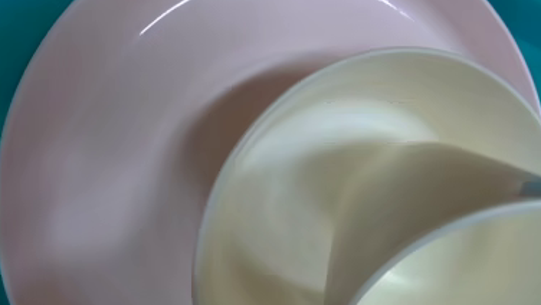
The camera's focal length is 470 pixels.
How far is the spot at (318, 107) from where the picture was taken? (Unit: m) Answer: about 0.159 m
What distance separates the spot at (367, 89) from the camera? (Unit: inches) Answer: about 6.2 in
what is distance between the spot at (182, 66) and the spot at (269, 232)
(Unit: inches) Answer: about 2.4 in
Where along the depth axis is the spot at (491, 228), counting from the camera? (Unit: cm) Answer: about 12.9 cm
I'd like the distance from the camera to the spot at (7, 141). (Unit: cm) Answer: about 13.1 cm
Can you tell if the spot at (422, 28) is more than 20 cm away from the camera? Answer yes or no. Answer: no
